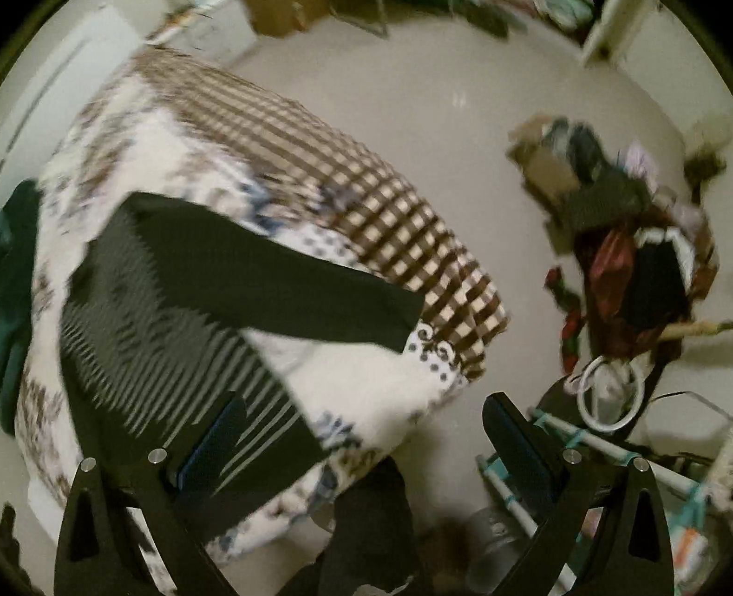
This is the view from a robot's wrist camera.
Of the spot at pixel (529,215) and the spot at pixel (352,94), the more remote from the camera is the spot at pixel (352,94).
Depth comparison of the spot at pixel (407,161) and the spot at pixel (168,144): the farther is the spot at pixel (407,161).
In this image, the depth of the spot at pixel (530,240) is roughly 779 mm.
